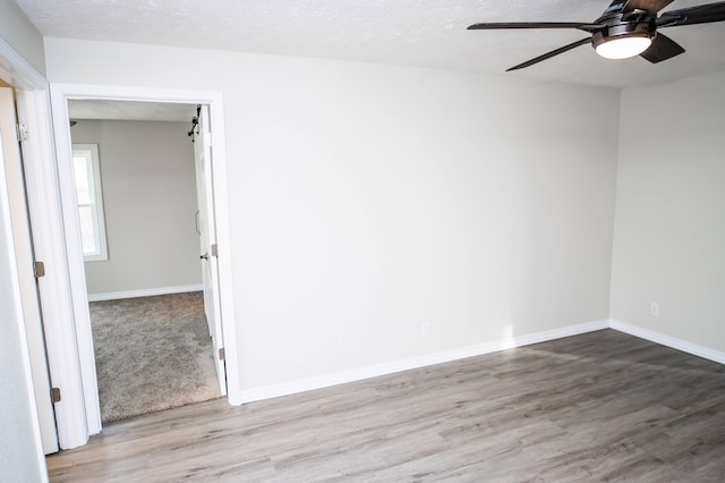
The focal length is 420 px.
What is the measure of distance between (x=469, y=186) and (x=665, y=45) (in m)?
1.74

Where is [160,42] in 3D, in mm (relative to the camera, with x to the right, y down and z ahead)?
(-1221, -1201, 2562)

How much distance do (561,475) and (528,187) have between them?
240 cm

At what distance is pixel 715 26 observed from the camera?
8.09ft

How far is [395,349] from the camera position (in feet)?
11.6

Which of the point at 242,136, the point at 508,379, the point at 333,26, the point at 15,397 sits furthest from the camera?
the point at 508,379

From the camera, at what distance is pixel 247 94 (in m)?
2.85

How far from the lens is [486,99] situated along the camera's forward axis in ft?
11.7

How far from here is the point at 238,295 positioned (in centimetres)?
298

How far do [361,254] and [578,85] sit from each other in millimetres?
2619

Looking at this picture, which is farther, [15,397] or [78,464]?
[78,464]

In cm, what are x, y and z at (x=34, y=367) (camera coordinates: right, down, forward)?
(-185, 71, 239)

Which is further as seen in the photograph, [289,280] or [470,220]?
[470,220]

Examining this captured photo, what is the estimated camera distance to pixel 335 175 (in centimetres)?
316

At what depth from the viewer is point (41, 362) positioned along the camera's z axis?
2.40m

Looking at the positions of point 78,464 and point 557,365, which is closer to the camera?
point 78,464

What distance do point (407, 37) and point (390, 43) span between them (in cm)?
14

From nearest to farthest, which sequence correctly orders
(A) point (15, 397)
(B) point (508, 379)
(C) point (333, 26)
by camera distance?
(A) point (15, 397)
(C) point (333, 26)
(B) point (508, 379)

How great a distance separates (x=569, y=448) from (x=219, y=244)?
2530mm

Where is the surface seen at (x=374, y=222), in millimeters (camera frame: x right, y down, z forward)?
(93, -146, 3316)

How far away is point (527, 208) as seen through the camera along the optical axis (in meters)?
3.88

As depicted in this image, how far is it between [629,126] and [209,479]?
4598 millimetres

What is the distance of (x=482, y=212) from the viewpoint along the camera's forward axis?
12.2 ft
